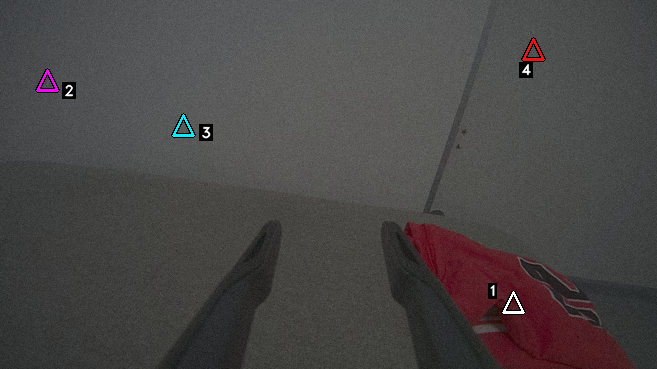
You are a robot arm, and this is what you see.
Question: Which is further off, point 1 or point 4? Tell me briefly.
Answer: The farther one is point 4.

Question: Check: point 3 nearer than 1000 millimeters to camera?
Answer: Yes.

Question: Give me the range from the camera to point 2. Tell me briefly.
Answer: 498 millimeters.

